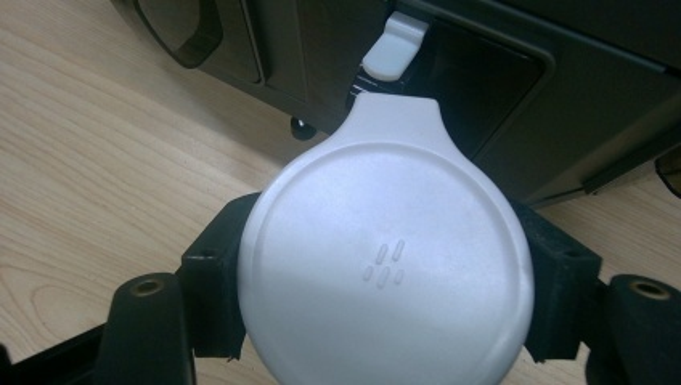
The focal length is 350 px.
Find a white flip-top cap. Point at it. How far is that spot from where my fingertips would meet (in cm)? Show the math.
Where the fingertips would meet: at (367, 213), depth ≈ 11.2 cm
White flip-top cap: at (386, 265), depth ≈ 7.3 cm
Ahead = object depth − fingertip depth = 7.3 − 11.2 = -3.9 cm
Right of the fingertips ≈ 0.1 cm
Down from the fingertips ≈ 0.9 cm
Straight-line distance = √(ahead² + right² + down²) = √((-3.9)² + 0.1² + 0.9²) = 4.0 cm
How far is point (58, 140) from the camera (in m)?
0.308
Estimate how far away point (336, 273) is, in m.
0.073
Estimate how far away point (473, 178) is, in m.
0.079
